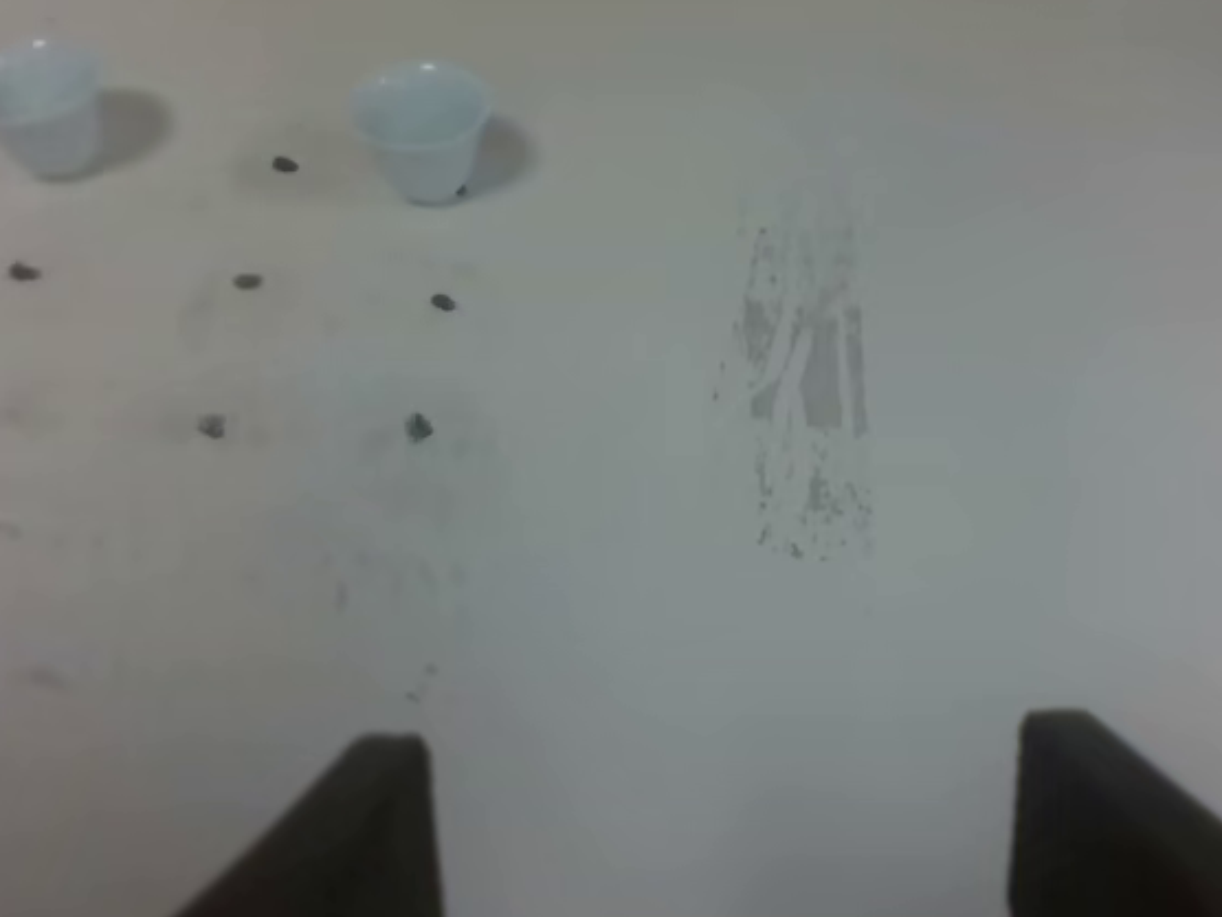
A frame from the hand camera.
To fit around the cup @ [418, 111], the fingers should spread 5.0 centimetres.
